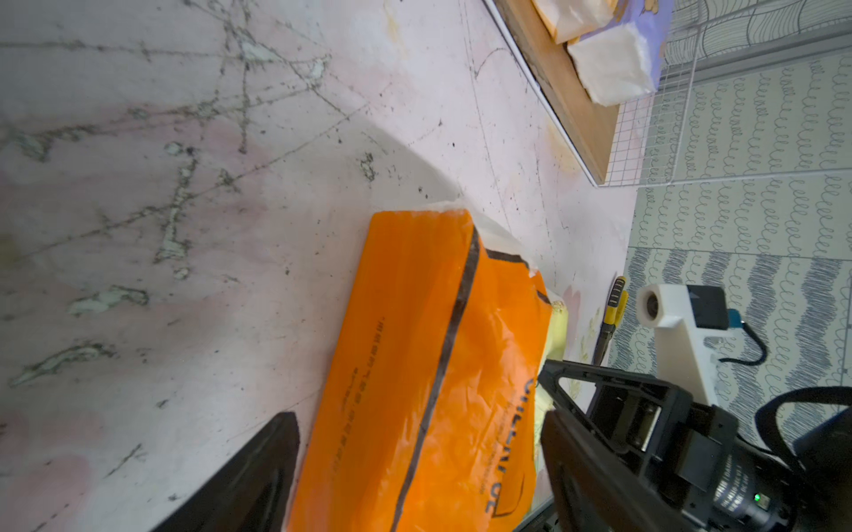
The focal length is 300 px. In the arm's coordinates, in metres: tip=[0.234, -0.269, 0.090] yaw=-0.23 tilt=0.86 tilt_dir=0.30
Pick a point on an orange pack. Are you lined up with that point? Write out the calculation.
Orange pack: at (418, 459)
Spot straight below the gripper: (315, 359)
Error right in the image ≈ 0.009 m
Error up in the image ≈ -0.020 m
Image right, in the arm's axes = (cos(yaw), sin(yaw)) = (cos(-0.23), sin(-0.23)) = (0.974, -0.228)
Image up, in the arm's axes = (-sin(yaw), cos(yaw)) = (0.228, 0.974)
Move = error right × image right + error up × image up = 0.009 × (0.974, -0.228) + (-0.020) × (0.228, 0.974) = (0.004, -0.022) m
New position = tip + move = (0.234, -0.269) + (0.004, -0.022) = (0.238, -0.291) m
Length of the move = √(0.004² + (-0.022)²) = 0.022 m
Lined up (within 0.02 m)? 0.022 ≥ 0.02, so no
